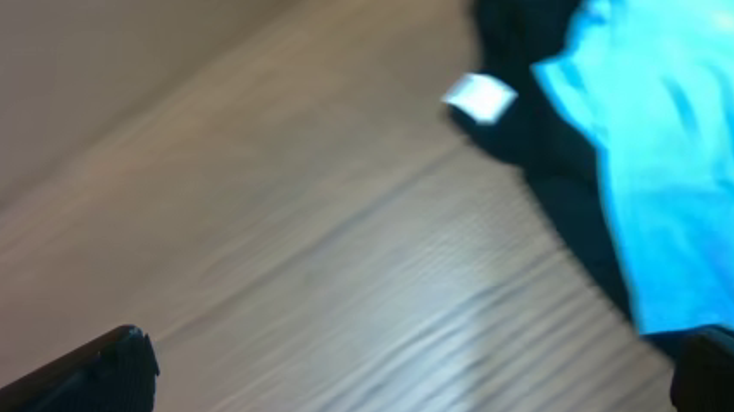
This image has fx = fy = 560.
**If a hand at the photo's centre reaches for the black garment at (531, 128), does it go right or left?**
right

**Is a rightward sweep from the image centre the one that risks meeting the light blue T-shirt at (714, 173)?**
yes

